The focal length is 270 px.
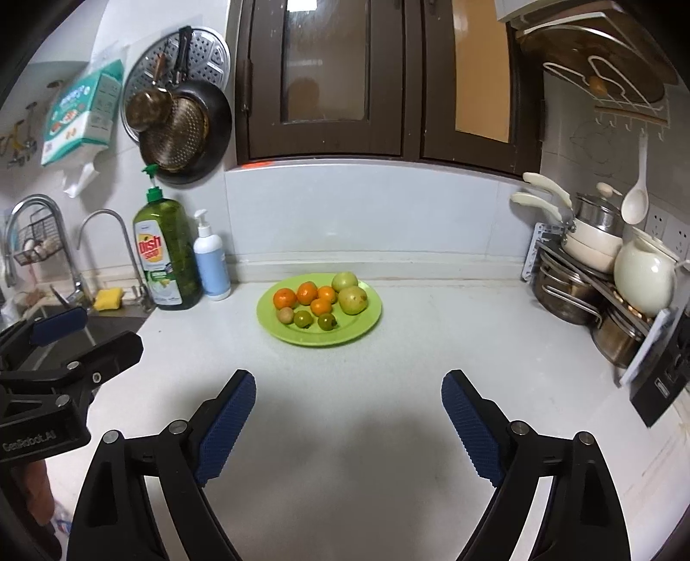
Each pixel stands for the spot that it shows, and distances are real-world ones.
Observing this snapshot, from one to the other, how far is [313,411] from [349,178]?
0.42m

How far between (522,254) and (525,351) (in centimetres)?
32.7

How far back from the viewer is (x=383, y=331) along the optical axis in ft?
1.44

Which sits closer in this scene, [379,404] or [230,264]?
[379,404]

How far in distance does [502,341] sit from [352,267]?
340 millimetres

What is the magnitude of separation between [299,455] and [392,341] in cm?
23.1

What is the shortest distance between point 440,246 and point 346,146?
0.30m

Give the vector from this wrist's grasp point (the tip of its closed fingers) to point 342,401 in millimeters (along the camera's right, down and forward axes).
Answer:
(-9, 96, 188)

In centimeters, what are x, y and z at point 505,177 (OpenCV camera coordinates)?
(39.7, -30.1, 53.8)

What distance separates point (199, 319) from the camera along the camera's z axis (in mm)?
450

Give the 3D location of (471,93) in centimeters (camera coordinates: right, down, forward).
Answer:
(29.0, -47.7, 43.9)

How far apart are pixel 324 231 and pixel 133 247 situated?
0.50 metres

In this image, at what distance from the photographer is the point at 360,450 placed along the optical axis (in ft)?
0.85

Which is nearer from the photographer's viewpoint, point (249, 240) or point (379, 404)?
point (379, 404)

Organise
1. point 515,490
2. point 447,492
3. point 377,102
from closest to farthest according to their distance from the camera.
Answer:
point 515,490, point 447,492, point 377,102

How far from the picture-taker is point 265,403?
0.31 m

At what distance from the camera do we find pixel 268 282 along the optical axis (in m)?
0.57

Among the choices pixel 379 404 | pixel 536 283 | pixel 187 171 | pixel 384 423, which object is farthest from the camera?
pixel 536 283

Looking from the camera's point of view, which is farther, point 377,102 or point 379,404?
point 377,102

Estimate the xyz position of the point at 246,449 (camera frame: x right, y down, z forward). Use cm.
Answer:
(-11.6, 17.4, 25.0)

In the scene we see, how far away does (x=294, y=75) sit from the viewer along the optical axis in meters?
0.42

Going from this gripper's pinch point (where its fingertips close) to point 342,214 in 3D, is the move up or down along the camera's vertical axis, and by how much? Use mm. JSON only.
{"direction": "up", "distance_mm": 203}

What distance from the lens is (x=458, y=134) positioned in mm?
490

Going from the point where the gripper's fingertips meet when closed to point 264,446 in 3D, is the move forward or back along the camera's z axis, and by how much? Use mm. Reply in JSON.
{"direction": "forward", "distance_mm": 126}

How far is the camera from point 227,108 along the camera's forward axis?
0.37 meters

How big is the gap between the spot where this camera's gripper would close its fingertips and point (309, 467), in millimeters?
187

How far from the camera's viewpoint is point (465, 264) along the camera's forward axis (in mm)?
581
